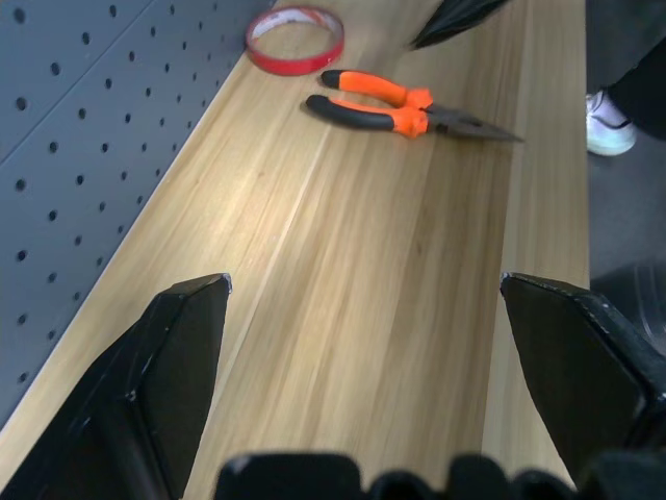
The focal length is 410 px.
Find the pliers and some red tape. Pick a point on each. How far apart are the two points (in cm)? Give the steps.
Pliers: pixel (414, 117), depth ≈ 30.4 cm
Red tape: pixel (317, 16), depth ≈ 38.3 cm
Gap in the image plane ≈ 14.3 cm
Depth gap = 38.3 - 30.4 = 7.9 cm
Straight-line distance = √(gap in the image plane² + depth gap²) = √(14.3² + 7.9²) = 16.3 cm
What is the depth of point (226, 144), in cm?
30.5
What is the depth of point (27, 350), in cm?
21.2
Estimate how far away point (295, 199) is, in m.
0.283
